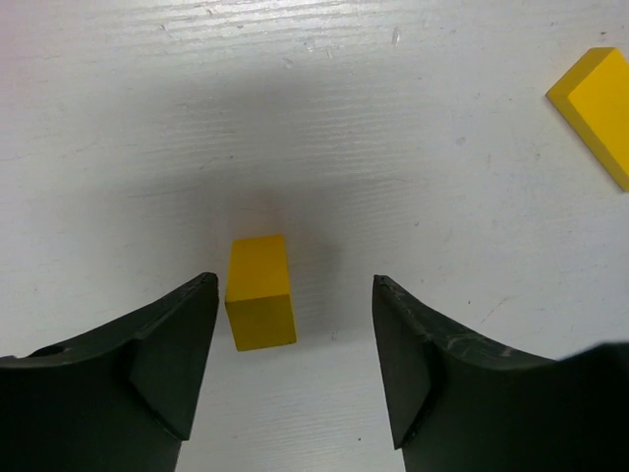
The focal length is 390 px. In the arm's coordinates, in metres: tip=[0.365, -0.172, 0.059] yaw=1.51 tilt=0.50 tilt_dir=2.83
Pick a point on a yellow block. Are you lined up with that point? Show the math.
Yellow block: pixel (258, 307)
Where the gripper would land: (292, 276)
Gap right in the image ≈ -0.014 m
Gap up in the image ≈ -0.006 m
Image right, in the arm's axes = (cos(yaw), sin(yaw)) = (cos(1.51), sin(1.51)) = (0.061, 0.998)
Image up, in the arm's axes = (-sin(yaw), cos(yaw)) = (-0.998, 0.061)
Move = gap right × image right + gap up × image up = -0.014 × (0.061, 0.998) + (-0.006) × (-0.998, 0.061) = (0.005, -0.014) m
Goal = tip + move = (0.365, -0.172) + (0.005, -0.014) = (0.370, -0.186) m
Distance to move = √(0.005² + (-0.014)²) = 0.015 m
Lined up (within 0.02 m)? 0.015 < 0.02, so yes
